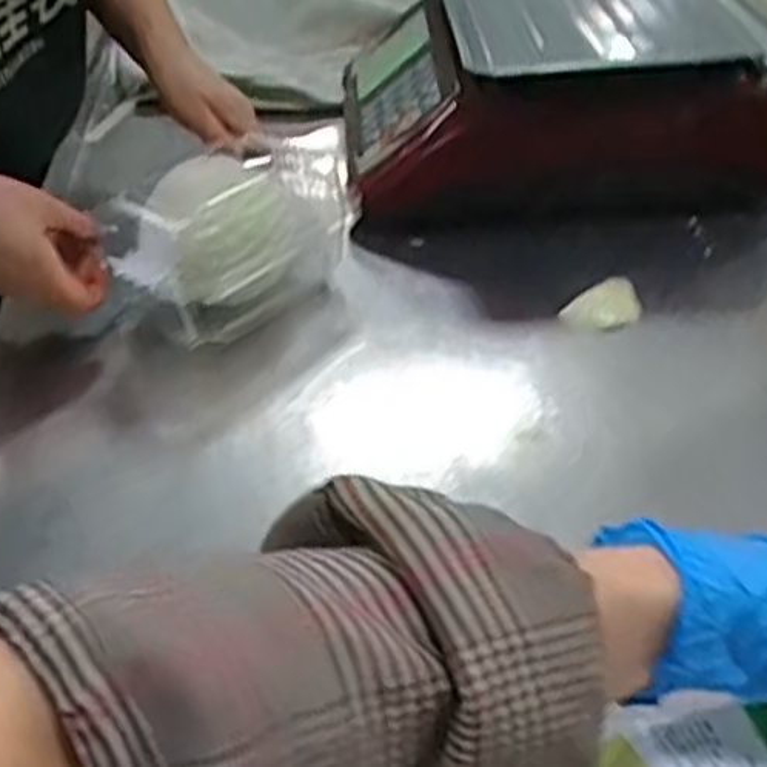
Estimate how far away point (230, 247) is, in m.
0.67
